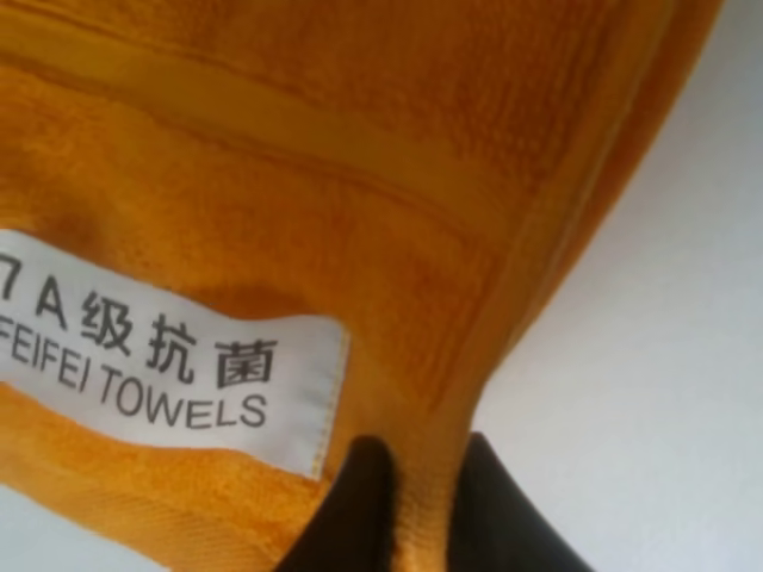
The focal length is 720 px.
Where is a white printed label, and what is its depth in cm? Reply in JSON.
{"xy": [115, 352], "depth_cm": 14.4}
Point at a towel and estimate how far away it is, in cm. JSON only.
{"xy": [160, 178], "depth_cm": 13.8}
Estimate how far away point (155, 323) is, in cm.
14.2
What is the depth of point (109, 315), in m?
0.14
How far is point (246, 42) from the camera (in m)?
0.13
